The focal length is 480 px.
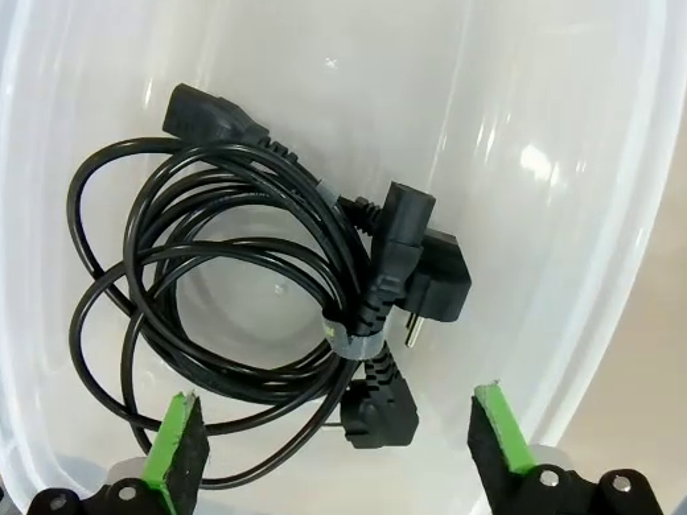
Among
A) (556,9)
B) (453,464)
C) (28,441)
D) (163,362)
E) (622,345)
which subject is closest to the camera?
(28,441)

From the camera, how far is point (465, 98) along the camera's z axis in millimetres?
217

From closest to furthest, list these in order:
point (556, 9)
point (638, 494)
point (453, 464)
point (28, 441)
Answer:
1. point (638, 494)
2. point (28, 441)
3. point (556, 9)
4. point (453, 464)

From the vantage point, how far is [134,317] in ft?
0.66

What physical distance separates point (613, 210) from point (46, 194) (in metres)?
0.20

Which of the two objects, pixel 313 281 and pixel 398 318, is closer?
pixel 313 281

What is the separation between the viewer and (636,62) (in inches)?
5.20

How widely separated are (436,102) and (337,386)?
14.1cm

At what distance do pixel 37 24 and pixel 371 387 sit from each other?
0.20m

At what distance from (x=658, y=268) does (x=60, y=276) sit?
33.3 cm

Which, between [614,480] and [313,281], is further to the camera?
[313,281]

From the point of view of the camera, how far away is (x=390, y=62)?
21.1cm

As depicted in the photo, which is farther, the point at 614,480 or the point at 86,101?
the point at 86,101

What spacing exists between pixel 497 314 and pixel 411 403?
0.08m

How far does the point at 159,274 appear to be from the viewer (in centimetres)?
21.4

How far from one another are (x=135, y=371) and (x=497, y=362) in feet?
0.70

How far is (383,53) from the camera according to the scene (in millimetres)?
210

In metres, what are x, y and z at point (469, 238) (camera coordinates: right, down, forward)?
(0.067, -0.010, 0.248)

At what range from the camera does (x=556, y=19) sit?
0.655 ft

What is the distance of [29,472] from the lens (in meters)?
0.16

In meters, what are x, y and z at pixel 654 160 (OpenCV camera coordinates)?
(0.097, -0.031, 0.126)

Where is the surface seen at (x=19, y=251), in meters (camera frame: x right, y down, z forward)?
(-0.118, -0.003, 0.147)

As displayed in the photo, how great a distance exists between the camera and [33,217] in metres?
0.15
